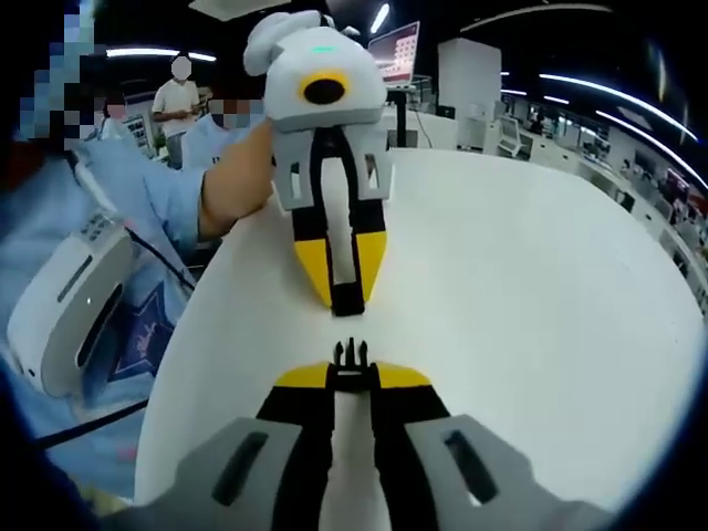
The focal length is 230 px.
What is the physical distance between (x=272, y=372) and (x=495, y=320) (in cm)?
15.9

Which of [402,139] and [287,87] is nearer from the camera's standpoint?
[287,87]

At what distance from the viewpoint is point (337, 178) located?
1.222ft

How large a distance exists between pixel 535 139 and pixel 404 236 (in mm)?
3154

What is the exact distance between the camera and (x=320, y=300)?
17.3cm

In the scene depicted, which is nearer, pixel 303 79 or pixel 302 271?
pixel 303 79

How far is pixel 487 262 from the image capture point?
0.648 ft

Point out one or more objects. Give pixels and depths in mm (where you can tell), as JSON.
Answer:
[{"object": "table", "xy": [531, 288], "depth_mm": 169}, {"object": "monitor", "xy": [398, 53]}]

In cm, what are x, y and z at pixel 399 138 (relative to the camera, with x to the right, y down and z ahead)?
(17.8, -49.3, 81.2)

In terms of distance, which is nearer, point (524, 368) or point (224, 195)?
point (524, 368)

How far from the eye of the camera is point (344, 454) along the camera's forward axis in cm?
9.0

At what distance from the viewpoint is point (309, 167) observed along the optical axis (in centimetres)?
14.8

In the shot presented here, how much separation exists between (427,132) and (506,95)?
394.6 cm

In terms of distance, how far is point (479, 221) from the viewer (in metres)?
0.257

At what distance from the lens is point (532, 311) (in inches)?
5.88

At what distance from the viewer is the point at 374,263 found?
0.161m

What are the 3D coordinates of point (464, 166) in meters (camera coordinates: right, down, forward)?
(0.242, -0.216, 0.444)

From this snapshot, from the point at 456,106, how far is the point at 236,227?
5046mm
